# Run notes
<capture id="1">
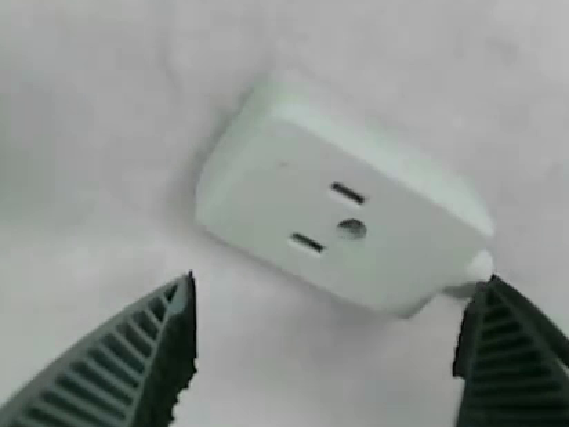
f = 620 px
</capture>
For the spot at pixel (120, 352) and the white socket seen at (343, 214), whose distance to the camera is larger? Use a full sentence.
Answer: Of the spot at pixel (120, 352) and the white socket seen at (343, 214), the more distant from the viewpoint is the white socket seen at (343, 214).
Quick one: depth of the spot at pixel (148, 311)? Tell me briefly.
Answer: The spot at pixel (148, 311) sits 4.3 in from the camera.
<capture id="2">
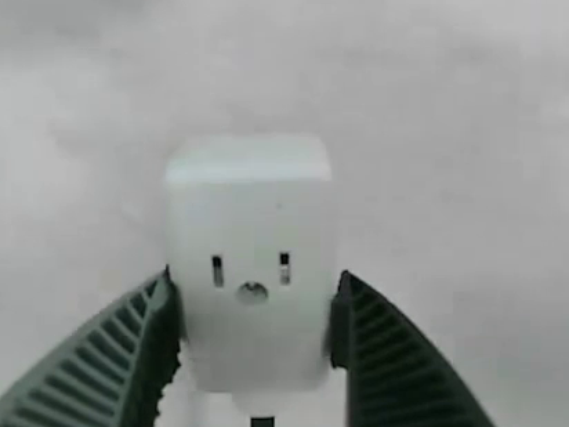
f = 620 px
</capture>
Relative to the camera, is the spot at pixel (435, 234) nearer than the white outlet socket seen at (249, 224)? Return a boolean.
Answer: False
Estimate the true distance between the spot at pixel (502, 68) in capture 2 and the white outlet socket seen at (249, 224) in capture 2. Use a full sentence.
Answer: In the real scene, the spot at pixel (502, 68) in capture 2 and the white outlet socket seen at (249, 224) in capture 2 are separated by 2.5 in, point to point.
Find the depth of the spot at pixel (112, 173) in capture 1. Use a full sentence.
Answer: Seen from the camera, the spot at pixel (112, 173) in capture 1 lies at a depth of 4.9 in.
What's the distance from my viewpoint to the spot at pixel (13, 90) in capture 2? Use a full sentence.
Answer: The estimated depth of the spot at pixel (13, 90) in capture 2 from the camera is 5.0 in.
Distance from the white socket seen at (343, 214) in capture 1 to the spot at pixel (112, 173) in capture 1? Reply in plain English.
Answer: Straight-line distance, the spot at pixel (112, 173) in capture 1 to the white socket seen at (343, 214) in capture 1: 1.9 in.
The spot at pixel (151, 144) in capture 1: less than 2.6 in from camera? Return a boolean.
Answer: False
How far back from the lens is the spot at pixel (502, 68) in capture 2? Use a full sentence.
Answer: In camera coordinates, the spot at pixel (502, 68) in capture 2 has a depth of 5.2 in.
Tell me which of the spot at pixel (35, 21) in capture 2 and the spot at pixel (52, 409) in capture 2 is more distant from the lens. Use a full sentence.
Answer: Comparing the spot at pixel (52, 409) in capture 2 and the spot at pixel (35, 21) in capture 2, the more distant object is the spot at pixel (35, 21) in capture 2.
